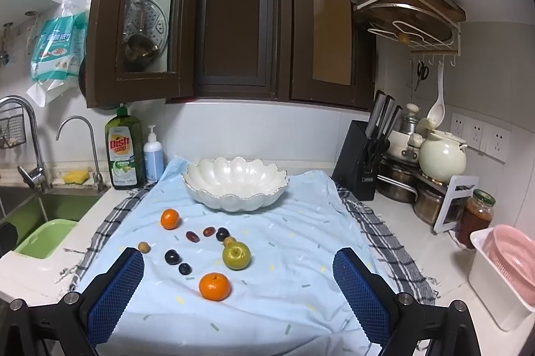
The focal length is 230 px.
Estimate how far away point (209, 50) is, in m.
0.761
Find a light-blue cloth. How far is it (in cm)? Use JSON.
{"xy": [286, 315], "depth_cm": 28.0}
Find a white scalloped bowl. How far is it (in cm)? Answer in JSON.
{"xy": [236, 184], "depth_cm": 70.1}
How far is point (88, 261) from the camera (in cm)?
35.6
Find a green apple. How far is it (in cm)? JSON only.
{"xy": [236, 254], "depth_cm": 36.7}
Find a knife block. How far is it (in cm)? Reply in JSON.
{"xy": [354, 171], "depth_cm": 62.8}
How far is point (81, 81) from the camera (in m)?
0.586
